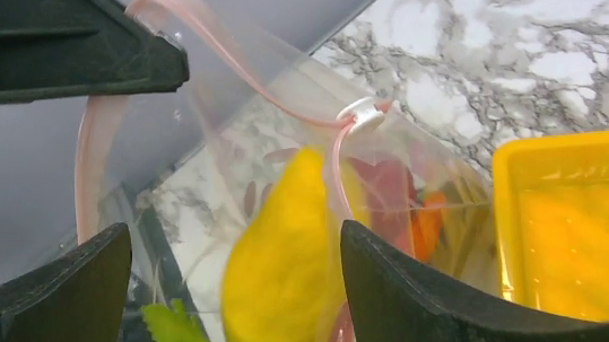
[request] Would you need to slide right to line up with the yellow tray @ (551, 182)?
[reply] yep
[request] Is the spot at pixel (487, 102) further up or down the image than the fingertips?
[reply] Up.
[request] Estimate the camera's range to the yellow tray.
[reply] Roughly 36.8 centimetres.
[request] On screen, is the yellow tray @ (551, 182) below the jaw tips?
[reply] Nope.
